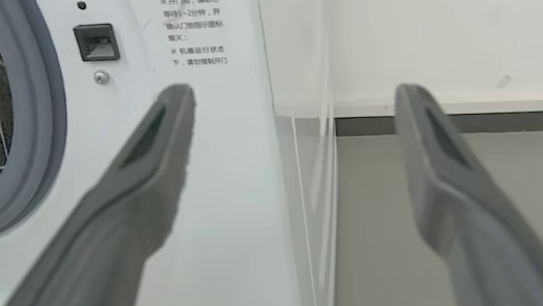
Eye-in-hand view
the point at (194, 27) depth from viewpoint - 256 millimeters
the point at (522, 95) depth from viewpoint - 910 millimeters
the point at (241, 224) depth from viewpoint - 337 millimeters
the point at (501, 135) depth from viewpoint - 951 millimeters
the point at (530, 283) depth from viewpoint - 73 millimeters
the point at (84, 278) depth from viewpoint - 73 millimeters
